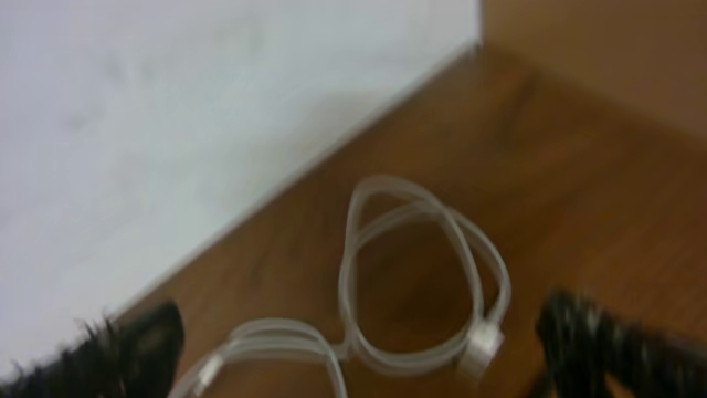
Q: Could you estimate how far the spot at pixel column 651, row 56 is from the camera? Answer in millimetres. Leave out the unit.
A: 209
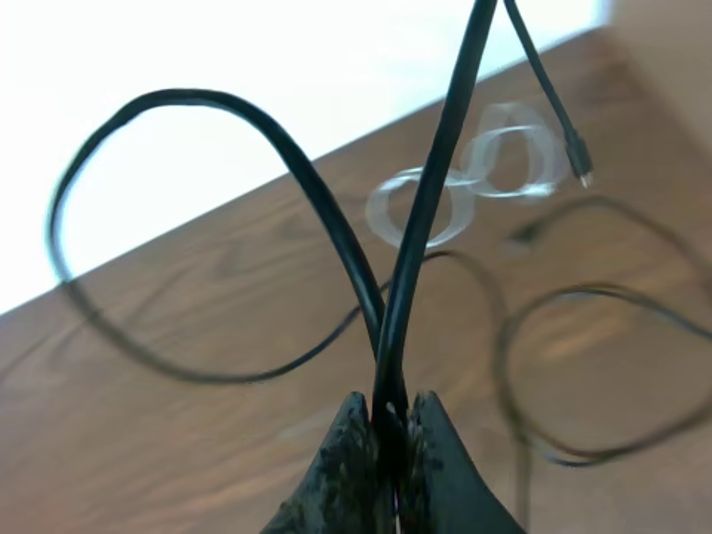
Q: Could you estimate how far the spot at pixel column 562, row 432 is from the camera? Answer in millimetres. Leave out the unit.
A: 438
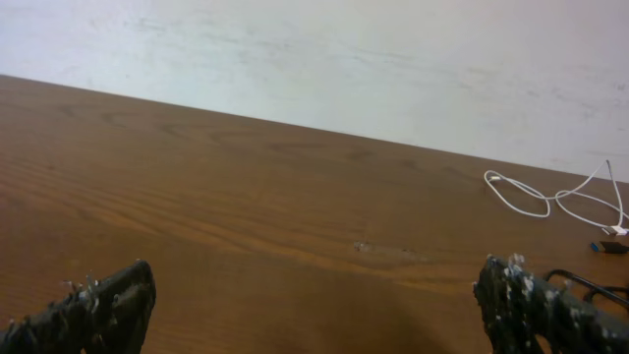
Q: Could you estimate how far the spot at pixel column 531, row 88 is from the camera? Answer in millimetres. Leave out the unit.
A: 528
